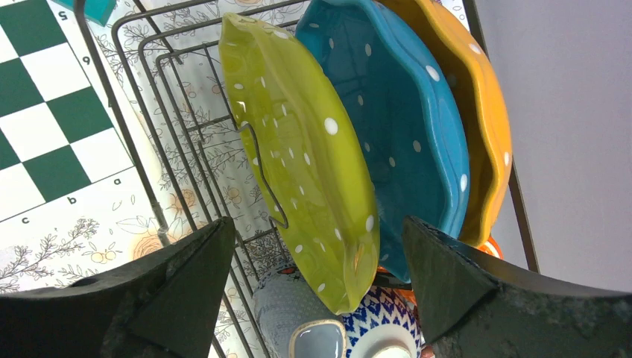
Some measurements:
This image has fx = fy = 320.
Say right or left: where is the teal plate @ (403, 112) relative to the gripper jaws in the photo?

right

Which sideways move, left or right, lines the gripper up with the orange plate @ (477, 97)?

right

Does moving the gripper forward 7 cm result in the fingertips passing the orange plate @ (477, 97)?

yes

